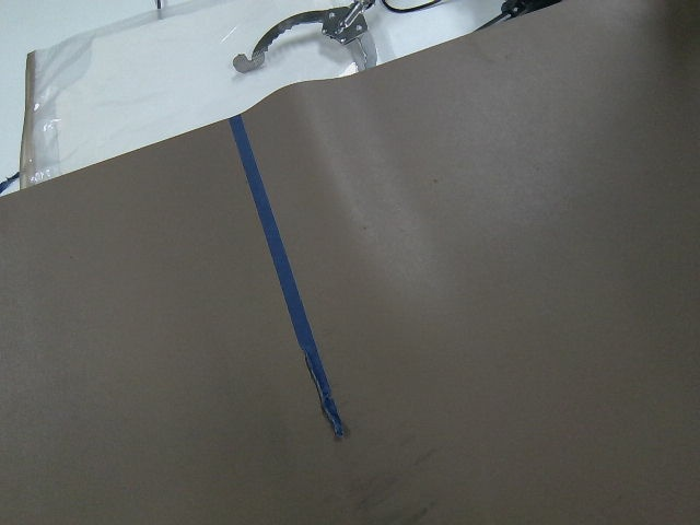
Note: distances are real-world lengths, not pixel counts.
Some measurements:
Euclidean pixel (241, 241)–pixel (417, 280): 12.7 cm
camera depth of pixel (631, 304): 31.1 cm
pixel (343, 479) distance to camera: 29.2 cm
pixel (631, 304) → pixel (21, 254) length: 42.2 cm
